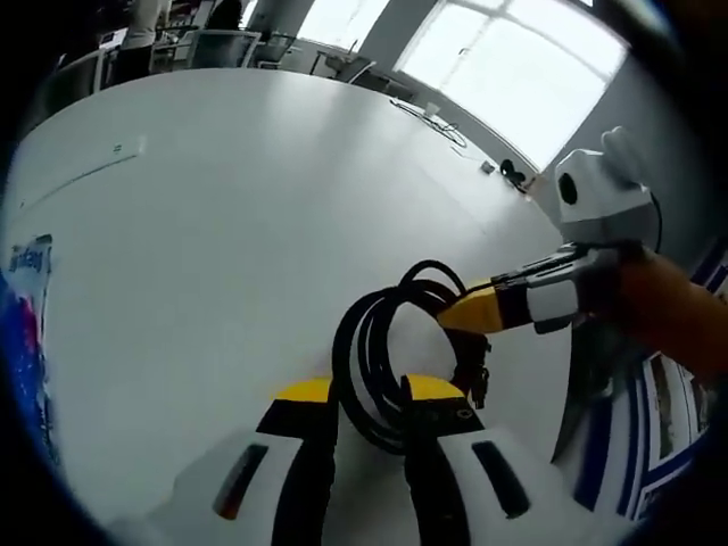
Depth check: which is nearer the camera, the spot at pixel 516,437 or the spot at pixel 229,115?
The spot at pixel 516,437 is closer.

When you look at this photo, can you tell me which of the two, the spot at pixel 370,249 or the spot at pixel 234,425, is positioned farther away from the camera that took it?
It's the spot at pixel 370,249.

How far off is the spot at pixel 229,115 from the spot at pixel 516,437? Round it.
The distance is about 60 cm.

Which lies at a shorter distance from the camera: the spot at pixel 480,230 or the spot at pixel 468,182?
Going with the spot at pixel 480,230.

How far from the camera would you say the spot at pixel 546,138 is? Round it.
That's 128 cm.

what's the real distance the spot at pixel 546,138 to the spot at pixel 480,230
Round it.
Somewhere around 176 cm.

